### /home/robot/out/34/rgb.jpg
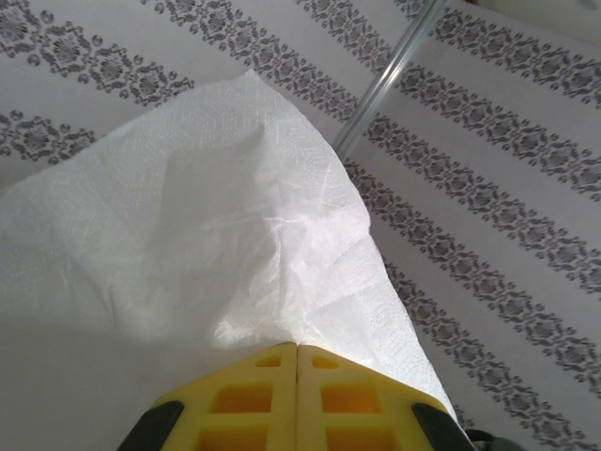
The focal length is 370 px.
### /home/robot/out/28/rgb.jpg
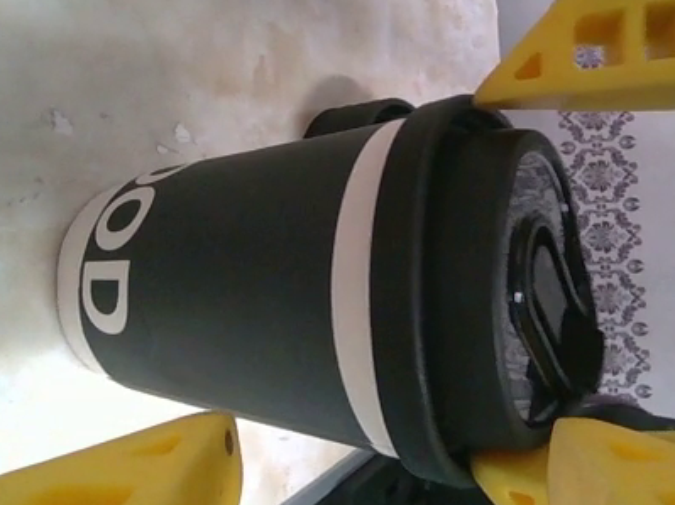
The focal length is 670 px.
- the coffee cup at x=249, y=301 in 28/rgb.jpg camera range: 0.140 m.
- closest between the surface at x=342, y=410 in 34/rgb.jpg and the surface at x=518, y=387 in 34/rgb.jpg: The surface at x=342, y=410 in 34/rgb.jpg.
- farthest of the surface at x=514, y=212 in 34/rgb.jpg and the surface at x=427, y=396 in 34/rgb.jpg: The surface at x=514, y=212 in 34/rgb.jpg.
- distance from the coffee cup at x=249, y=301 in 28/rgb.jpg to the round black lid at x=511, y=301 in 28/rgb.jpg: 0.053 m.
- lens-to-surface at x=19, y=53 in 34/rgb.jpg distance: 0.454 m.
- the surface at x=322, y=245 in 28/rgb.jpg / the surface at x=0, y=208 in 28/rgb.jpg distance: 0.091 m.
